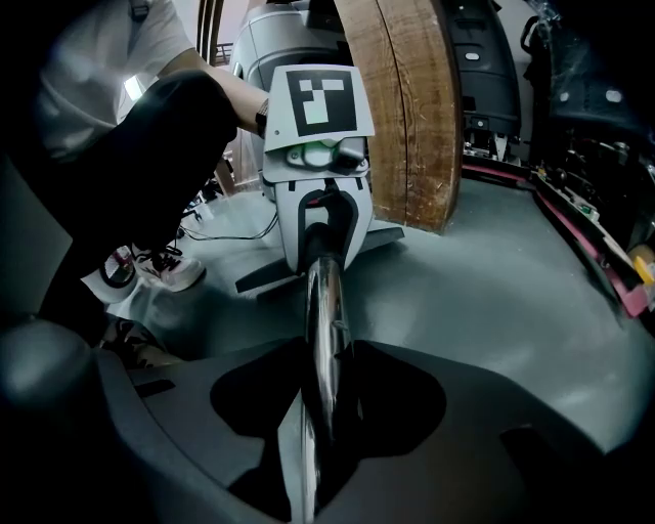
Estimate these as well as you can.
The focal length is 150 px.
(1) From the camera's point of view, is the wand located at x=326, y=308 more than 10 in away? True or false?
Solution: false
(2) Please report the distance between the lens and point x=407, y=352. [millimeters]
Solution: around 68 mm
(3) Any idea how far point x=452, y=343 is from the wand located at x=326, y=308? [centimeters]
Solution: around 14.5 cm
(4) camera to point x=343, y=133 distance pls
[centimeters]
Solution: around 10.5 cm
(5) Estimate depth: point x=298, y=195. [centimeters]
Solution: around 14.1 cm
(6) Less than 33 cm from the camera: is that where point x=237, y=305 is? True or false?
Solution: true
